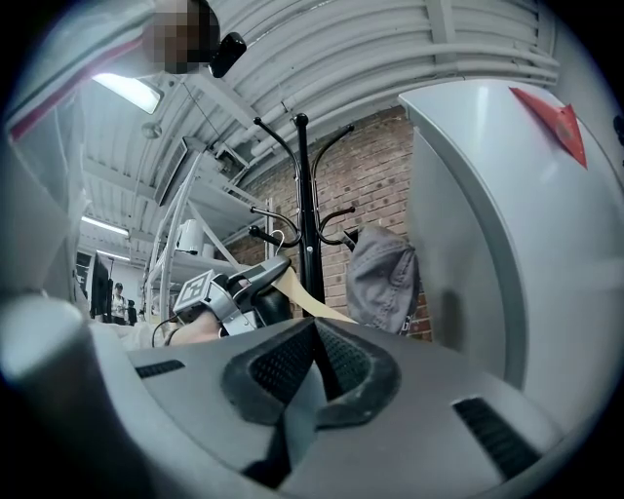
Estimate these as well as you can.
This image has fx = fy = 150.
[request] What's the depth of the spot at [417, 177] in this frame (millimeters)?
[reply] 302
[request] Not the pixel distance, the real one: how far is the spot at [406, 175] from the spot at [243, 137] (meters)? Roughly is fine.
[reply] 1.28
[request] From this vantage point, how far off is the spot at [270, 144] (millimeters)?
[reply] 1111
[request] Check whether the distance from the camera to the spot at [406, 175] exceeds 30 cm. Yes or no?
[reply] yes
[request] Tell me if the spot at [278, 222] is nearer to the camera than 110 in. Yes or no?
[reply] yes
